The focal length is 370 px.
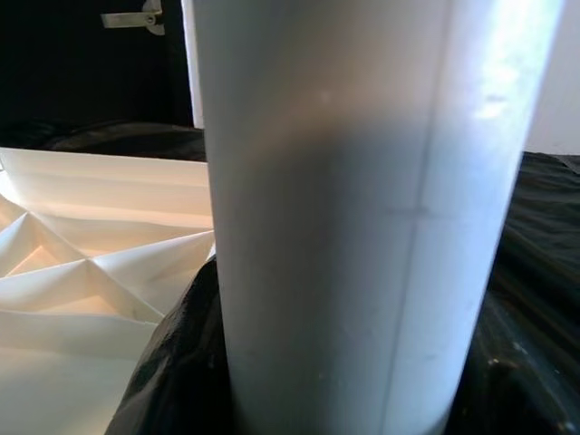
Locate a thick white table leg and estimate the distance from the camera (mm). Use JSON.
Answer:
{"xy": [362, 208], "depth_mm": 52}

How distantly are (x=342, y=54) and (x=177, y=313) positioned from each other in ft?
0.17

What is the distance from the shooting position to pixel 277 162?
0.05 metres

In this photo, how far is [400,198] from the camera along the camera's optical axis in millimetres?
52

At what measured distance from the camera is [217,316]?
0.208 feet

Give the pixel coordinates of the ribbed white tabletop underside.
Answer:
(82,272)

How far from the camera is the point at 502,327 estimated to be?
5.9cm

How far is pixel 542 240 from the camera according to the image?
1.254 feet

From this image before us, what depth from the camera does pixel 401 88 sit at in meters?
0.05

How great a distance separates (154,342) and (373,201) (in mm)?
44

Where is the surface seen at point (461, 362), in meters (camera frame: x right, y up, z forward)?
(0.027, -0.024, 0.058)

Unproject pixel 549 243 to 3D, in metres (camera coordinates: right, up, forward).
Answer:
(0.267, -0.032, 0.376)

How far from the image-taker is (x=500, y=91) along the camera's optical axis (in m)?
0.05

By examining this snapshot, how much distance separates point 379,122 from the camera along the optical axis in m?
0.05
